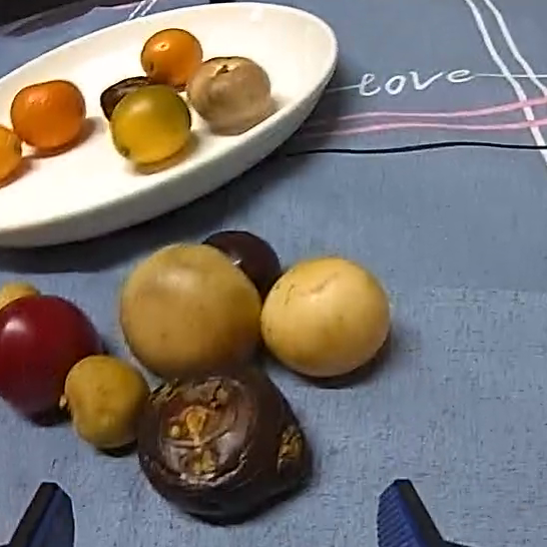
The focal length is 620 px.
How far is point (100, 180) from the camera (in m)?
0.308
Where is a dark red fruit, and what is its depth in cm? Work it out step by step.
Location: (40, 337)
Opposite edges: (0, 395), (70, 302)
Span in pixels = sqrt((70 - 0)^2 + (395 - 302)^2) = 116 px
Physical span ≈ 3.9 cm
Depth = focal length * physical span / span in pixels = 620 * 3.9 / 116 = 20.8 cm
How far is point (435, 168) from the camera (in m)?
0.248
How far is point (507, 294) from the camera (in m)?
0.192
